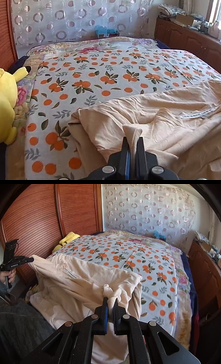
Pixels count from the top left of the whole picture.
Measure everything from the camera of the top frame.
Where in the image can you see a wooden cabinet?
(207, 47)

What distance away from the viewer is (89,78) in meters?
0.39

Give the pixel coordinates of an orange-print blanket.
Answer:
(101, 80)

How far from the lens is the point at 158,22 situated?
7.013 ft

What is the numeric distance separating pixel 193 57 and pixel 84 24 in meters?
1.79

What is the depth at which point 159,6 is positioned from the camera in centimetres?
198.5

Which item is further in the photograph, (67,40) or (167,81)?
(67,40)

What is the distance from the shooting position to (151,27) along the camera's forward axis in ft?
7.32

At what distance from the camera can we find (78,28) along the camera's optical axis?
1.98m

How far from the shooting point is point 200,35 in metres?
1.42

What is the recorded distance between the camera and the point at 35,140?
0.22m

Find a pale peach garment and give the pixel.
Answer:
[171,117]

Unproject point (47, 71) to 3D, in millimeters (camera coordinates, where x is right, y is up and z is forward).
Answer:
(-193, 58, 415)

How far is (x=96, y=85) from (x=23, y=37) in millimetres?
2052

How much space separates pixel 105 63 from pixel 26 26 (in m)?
1.94

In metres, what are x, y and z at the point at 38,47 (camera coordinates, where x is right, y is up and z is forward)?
(-0.741, 0.443, 1.319)

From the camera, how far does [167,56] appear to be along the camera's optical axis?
541mm

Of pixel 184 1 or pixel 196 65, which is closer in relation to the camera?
pixel 196 65

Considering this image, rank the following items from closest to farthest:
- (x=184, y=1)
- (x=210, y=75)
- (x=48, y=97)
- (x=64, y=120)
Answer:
1. (x=64, y=120)
2. (x=48, y=97)
3. (x=210, y=75)
4. (x=184, y=1)

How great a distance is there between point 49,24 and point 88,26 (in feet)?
1.94
